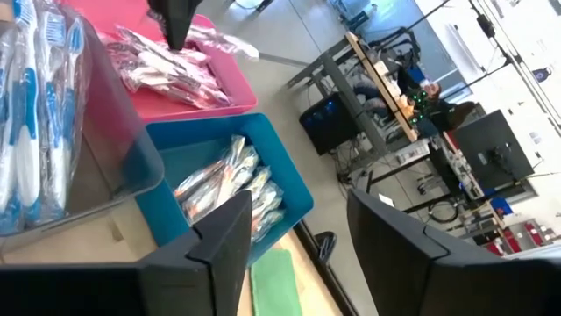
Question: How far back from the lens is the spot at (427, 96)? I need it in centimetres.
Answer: 302 cm

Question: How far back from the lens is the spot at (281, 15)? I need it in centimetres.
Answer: 421 cm

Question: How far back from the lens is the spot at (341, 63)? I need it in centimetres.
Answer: 302 cm

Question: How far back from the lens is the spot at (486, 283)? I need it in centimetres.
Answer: 4 cm

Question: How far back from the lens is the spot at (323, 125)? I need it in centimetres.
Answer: 286 cm

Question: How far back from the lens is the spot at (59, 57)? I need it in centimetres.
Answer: 25 cm

